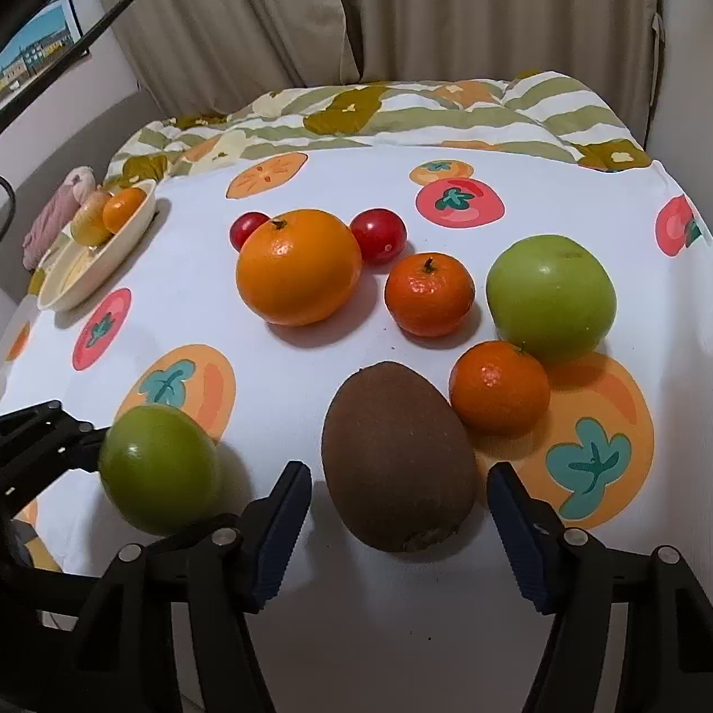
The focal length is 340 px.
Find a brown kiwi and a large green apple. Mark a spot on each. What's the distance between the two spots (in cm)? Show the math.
Brown kiwi: at (398, 455), depth ≈ 9.5 cm
Large green apple: at (552, 296), depth ≈ 10.7 cm
Gap across the image ≈ 7.3 cm
Depth gap = 10.7 − 9.5 = 1.2 cm
Straight-line distance = √(gap across the image² + depth gap²) = √(7.3² + 1.2²) = 7.4 cm
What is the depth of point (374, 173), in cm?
23.4
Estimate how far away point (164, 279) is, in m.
0.217
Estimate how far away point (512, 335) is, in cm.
12.4
